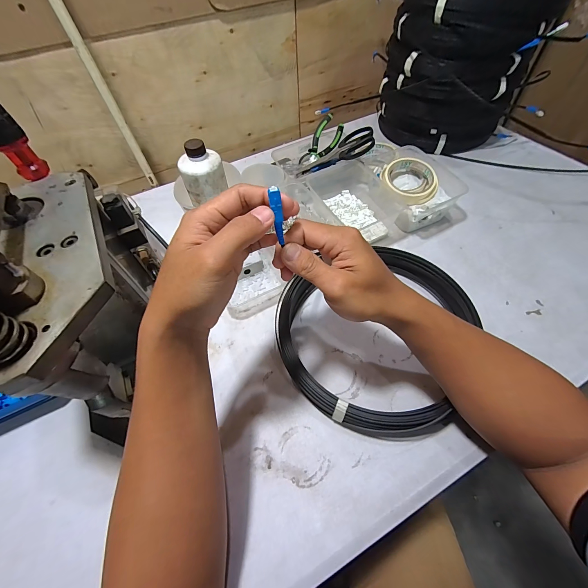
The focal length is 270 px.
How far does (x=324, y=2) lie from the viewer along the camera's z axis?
644 millimetres

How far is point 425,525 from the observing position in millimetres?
396

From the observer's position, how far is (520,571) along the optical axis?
739 mm

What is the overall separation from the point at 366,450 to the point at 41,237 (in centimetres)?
40.5

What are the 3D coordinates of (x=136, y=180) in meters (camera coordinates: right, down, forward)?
(-0.422, -0.304, 0.735)

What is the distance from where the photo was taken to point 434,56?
1.675 ft

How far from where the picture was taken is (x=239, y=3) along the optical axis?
22.56 inches

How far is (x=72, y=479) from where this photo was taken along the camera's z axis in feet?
1.096

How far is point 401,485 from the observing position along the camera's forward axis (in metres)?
0.304

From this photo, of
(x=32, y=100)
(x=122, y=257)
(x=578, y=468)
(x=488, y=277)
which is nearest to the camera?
(x=578, y=468)

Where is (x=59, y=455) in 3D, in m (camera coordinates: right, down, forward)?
(-0.296, 0.204, 0.347)

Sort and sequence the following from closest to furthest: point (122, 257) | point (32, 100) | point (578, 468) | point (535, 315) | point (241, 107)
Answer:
point (578, 468)
point (122, 257)
point (535, 315)
point (32, 100)
point (241, 107)

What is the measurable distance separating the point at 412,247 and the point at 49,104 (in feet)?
2.523

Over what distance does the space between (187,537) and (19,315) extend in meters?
0.210

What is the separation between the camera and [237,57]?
2.109ft

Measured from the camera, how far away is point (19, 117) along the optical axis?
1.767ft

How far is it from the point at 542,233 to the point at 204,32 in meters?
0.784

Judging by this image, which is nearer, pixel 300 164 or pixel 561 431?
pixel 561 431

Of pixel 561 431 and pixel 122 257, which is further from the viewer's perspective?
pixel 122 257

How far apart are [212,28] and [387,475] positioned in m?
0.862

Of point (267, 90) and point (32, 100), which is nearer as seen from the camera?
point (32, 100)

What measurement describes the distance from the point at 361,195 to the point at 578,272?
0.395 m

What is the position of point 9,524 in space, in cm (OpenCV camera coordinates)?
(-31.8, 25.8, 30.7)
